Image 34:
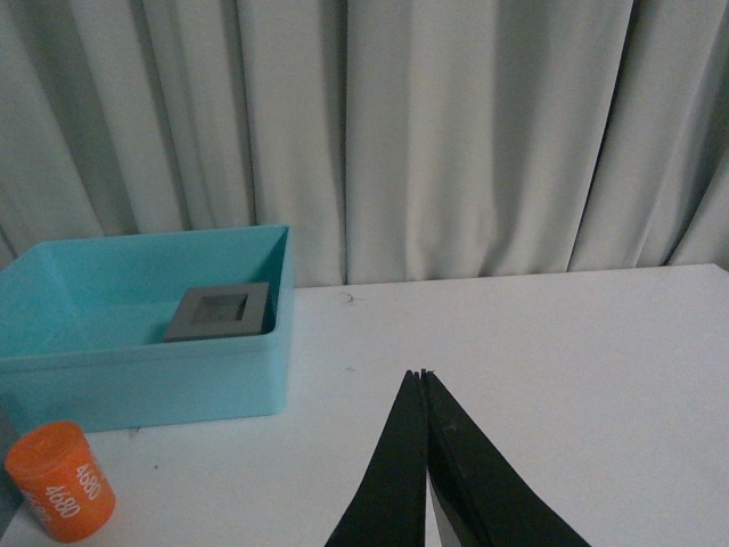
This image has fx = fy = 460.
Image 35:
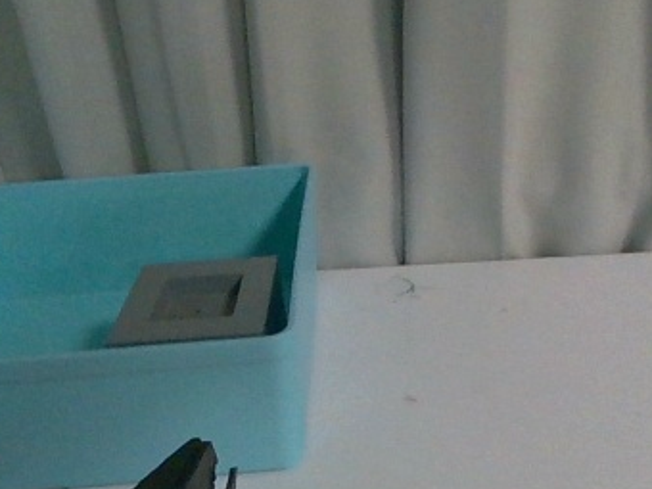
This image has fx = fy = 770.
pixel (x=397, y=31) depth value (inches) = 22
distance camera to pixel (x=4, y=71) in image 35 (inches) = 24
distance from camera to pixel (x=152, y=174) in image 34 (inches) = 21
